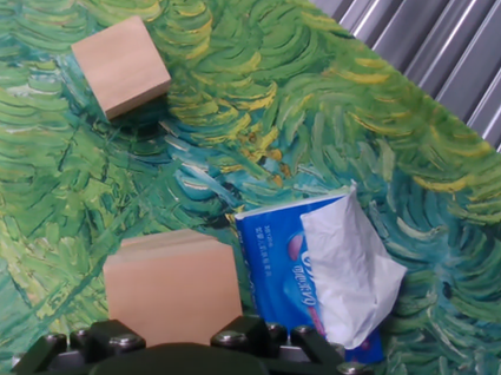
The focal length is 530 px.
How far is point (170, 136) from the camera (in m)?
0.483
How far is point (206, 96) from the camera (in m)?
0.488
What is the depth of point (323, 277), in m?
0.440
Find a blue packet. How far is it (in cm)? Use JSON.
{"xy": [269, 225], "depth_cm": 44.2}
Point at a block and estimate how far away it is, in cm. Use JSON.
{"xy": [117, 54], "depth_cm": 42.6}
